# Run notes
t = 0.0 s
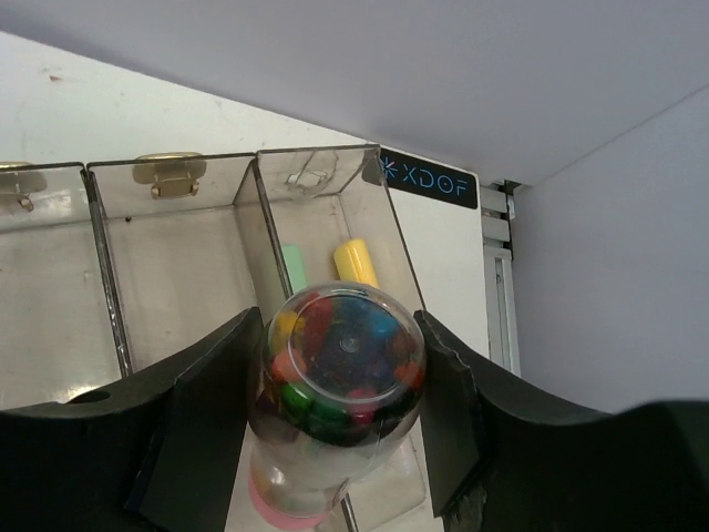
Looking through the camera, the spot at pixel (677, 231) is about 11.5in away.
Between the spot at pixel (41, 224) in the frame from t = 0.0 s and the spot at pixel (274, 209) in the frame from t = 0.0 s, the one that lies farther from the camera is the spot at pixel (274, 209) in the frame from t = 0.0 s.
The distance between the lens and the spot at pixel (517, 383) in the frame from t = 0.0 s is 3.4in.
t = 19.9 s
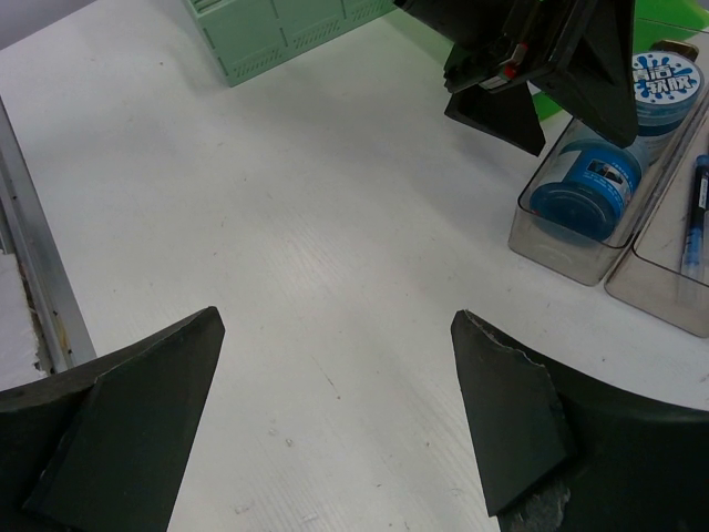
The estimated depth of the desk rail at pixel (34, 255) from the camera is 18.2in.
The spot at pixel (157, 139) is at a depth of 19.9in.
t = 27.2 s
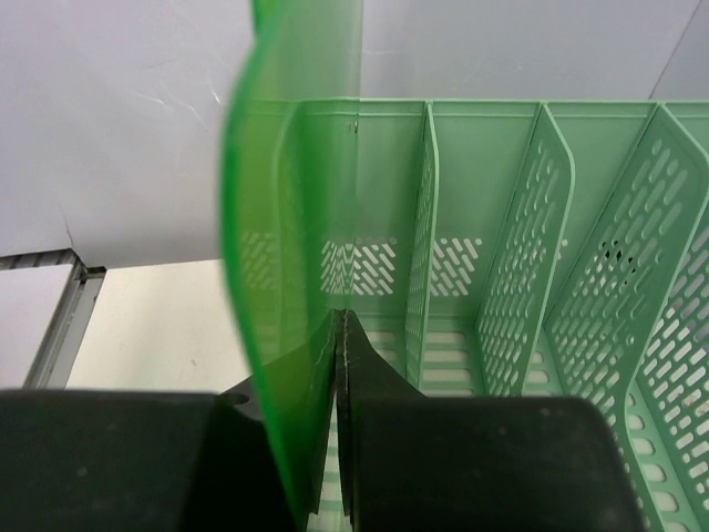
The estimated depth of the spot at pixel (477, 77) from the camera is 18.5in.
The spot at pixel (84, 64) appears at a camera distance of 16.3in.
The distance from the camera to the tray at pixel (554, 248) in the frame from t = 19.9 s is 12.8in.
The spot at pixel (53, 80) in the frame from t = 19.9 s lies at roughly 23.8in from the camera.
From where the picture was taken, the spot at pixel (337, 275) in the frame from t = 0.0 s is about 11.8in away.
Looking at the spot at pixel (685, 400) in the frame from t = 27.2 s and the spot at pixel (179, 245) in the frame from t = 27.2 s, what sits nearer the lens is the spot at pixel (685, 400) in the frame from t = 27.2 s.
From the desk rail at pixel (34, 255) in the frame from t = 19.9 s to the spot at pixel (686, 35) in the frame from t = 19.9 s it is 28.7in.
